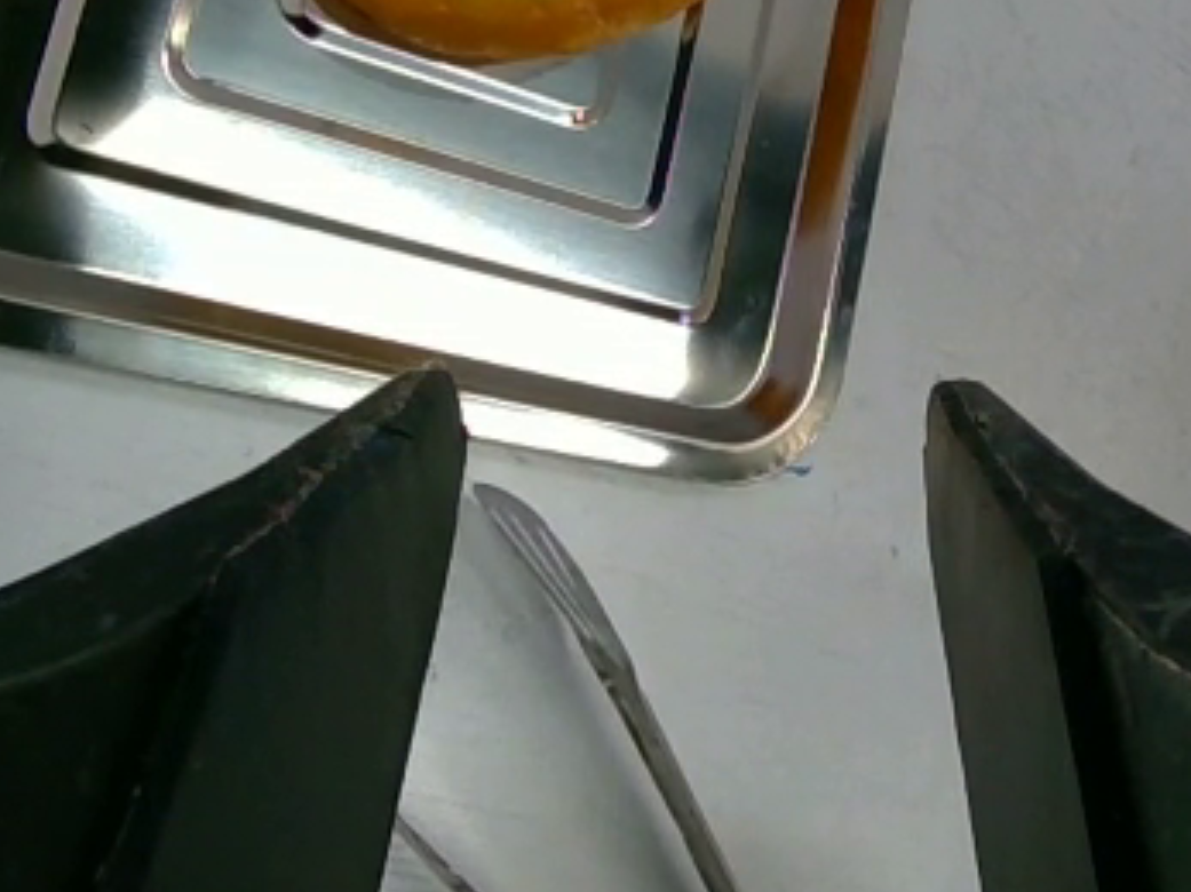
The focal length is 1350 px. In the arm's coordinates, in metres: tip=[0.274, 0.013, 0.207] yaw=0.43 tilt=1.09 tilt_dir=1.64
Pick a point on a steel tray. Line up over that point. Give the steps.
Steel tray: pixel (94, 125)
Where the gripper would land: (246, 392)
Error right in the image: about -0.035 m
Error up in the image: about 0.059 m
Image right, in the arm's axes = (cos(yaw), sin(yaw)) = (cos(0.43), sin(0.43)) = (0.909, 0.417)
Image up, in the arm's axes = (-sin(yaw), cos(yaw)) = (-0.417, 0.909)
Move = error right * image right + error up * image up = -0.035 * (0.909, 0.417) + 0.059 * (-0.417, 0.909) = (-0.056, 0.039) m
Target = tip + move = (0.274, 0.013) + (-0.056, 0.039) = (0.218, 0.052) m
Distance to move = sqrt((-0.056)^2 + 0.039^2) = 0.068 m
Lined up already (within 0.02 m)? 0.068 >= 0.02, so no
